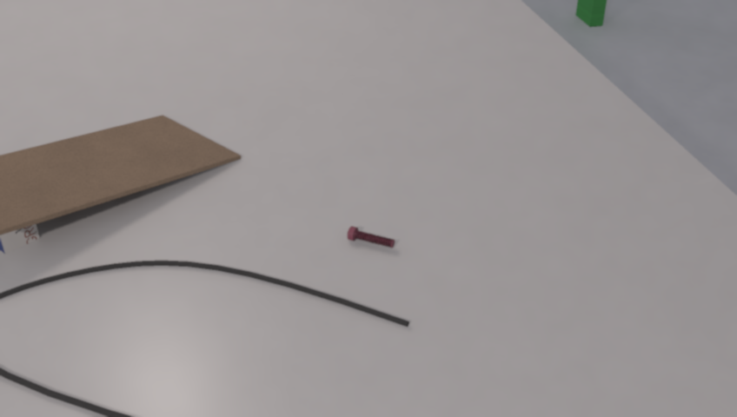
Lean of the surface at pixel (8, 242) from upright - 0 deg
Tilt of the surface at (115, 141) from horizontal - 8 deg
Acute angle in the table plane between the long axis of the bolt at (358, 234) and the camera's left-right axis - 23 deg
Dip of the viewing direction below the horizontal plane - 34 deg
